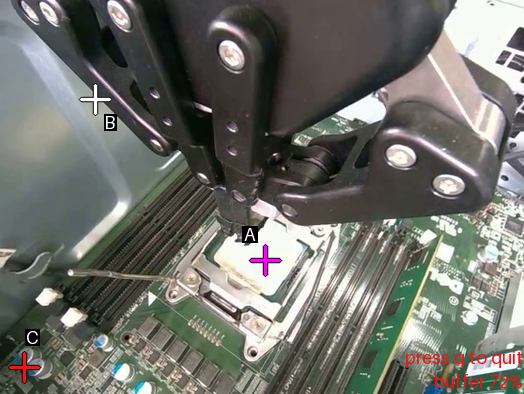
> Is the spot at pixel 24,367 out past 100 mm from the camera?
yes
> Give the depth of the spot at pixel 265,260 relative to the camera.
~197 mm
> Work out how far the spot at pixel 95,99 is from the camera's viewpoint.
~165 mm
